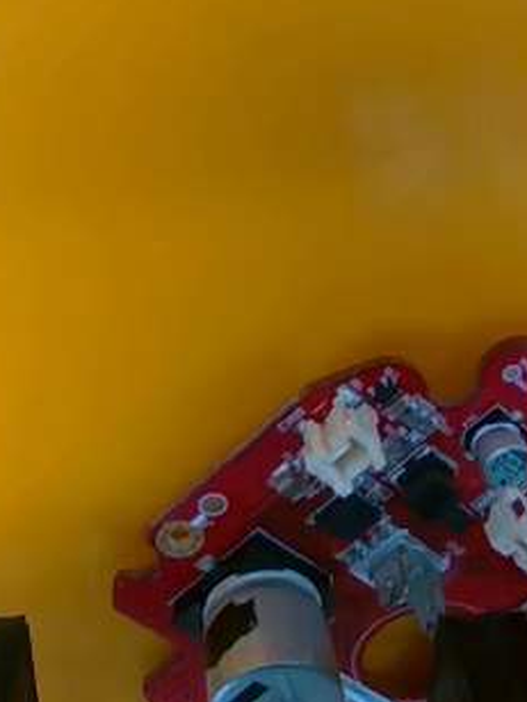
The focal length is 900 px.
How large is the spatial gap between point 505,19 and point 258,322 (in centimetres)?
4.7

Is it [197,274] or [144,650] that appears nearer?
[197,274]

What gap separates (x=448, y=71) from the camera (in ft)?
0.338

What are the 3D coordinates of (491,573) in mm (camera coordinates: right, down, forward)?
(30, 29, 125)

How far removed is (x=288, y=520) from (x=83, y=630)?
0.115 ft

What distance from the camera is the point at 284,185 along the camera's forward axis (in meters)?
0.105

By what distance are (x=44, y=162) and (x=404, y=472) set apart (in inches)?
2.30

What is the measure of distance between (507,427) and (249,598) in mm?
38

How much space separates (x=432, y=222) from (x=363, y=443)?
0.093 feet

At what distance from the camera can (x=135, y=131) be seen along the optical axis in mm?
99

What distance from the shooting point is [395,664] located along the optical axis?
13.7 centimetres

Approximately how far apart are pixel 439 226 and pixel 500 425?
26 millimetres

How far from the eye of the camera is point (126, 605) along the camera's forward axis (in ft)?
0.401

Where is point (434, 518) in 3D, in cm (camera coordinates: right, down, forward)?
(2.2, 2.1, 11.8)

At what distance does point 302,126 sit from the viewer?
0.102 metres

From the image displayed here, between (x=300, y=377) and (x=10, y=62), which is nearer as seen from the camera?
(x=10, y=62)

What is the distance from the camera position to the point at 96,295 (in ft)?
0.351

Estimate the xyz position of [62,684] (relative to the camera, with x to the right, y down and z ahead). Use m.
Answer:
(-0.028, 0.047, 0.134)

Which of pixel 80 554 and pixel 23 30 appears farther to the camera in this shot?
pixel 80 554

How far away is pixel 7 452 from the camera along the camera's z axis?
114 mm

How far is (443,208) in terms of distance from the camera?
0.111 meters
